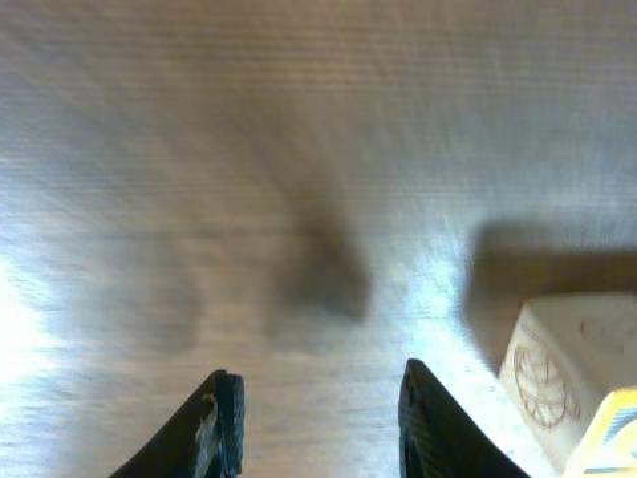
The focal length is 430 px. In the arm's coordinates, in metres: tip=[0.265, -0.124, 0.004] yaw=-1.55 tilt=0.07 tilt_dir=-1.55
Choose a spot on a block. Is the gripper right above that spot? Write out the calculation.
Block: at (595, 344)
Going straight down, the gripper lands at: (297, 349)
Error right in the picture ~ 0.065 m
Error up in the picture ~ 0.011 m
Picture right, in the arm's axes = (cos(yaw), sin(yaw)) = (cos(-1.55), sin(-1.55)) = (0.021, -1.000)
Picture up, in the arm's axes = (-sin(yaw), cos(yaw)) = (1.000, 0.021)
Move = error right * picture right + error up * picture up = 0.065 * (0.021, -1.000) + 0.011 * (1.000, 0.021) = (0.012, -0.065) m
New position = tip + move = (0.265, -0.124) + (0.012, -0.065) = (0.277, -0.189) m
Distance to move = sqrt(0.012**2 + (-0.065)**2) = 0.066 m
Lined up (within 0.02 m)? 0.066 >= 0.02, so no
